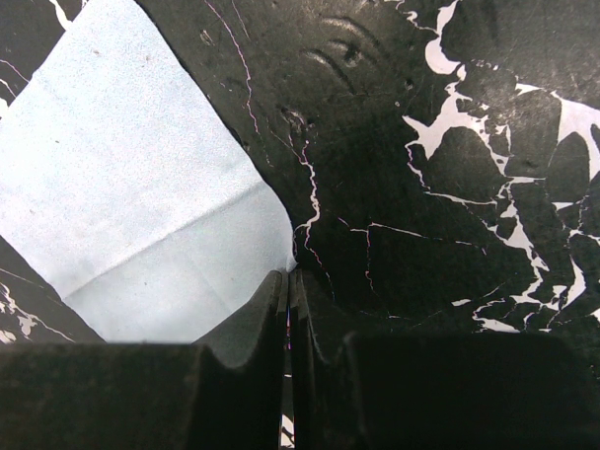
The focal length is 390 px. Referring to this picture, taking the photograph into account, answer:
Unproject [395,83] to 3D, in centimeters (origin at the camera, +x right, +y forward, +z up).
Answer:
(2.7, 10.9, 4.0)

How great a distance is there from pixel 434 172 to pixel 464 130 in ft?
0.048

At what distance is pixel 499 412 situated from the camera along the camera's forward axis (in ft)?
0.113

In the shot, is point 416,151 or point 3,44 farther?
point 3,44

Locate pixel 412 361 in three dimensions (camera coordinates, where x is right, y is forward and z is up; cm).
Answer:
(1.1, 3.7, -1.3)

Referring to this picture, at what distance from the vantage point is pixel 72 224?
0.173m

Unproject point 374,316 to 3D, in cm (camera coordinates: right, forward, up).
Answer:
(2.9, 15.2, -3.6)

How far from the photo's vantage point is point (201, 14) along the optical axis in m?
0.114

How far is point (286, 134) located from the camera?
0.125 meters

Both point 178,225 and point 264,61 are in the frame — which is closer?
point 264,61

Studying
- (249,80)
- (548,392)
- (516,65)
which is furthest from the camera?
(249,80)

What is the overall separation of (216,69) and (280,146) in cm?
3.1

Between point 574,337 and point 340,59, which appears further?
point 574,337

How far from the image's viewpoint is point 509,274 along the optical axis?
12.8 cm

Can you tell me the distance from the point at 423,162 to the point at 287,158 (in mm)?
43

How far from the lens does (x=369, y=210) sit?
130 mm

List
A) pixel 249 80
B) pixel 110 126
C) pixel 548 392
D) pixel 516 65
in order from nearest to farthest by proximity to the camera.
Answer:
pixel 548 392
pixel 516 65
pixel 249 80
pixel 110 126

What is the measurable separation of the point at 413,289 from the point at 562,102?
0.242ft

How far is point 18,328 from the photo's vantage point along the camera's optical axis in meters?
0.230

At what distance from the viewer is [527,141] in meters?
0.107

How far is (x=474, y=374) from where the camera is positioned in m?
0.037

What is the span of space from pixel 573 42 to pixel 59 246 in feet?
0.684
